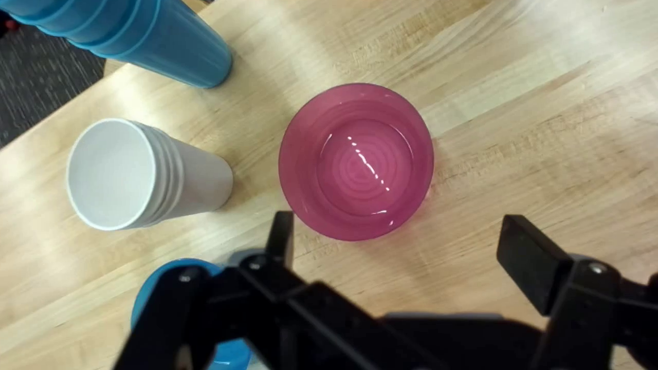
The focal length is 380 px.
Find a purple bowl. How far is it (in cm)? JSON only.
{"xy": [357, 162], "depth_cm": 32.2}
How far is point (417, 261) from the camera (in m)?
0.304
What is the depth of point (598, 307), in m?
0.090
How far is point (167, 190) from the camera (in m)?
0.265
